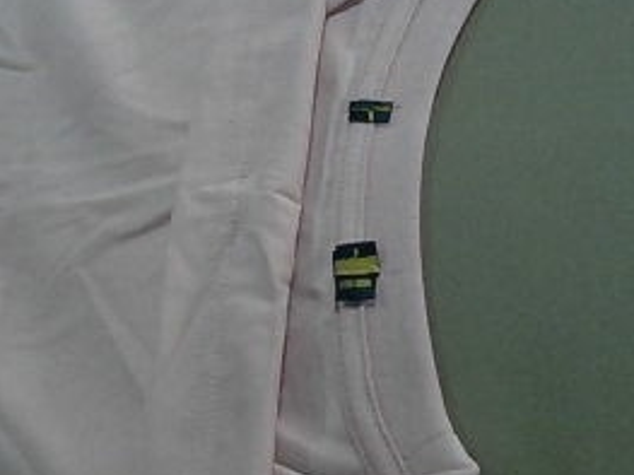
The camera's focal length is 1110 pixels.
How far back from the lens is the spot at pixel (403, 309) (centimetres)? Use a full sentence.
In this image, the depth of the spot at pixel (403, 309) is roughly 28.7 centimetres.
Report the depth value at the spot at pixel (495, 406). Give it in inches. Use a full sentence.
The range from the camera to the spot at pixel (495, 406) is 10.5 inches.
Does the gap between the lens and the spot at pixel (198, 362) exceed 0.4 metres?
no
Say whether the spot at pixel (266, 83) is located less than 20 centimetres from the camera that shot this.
no
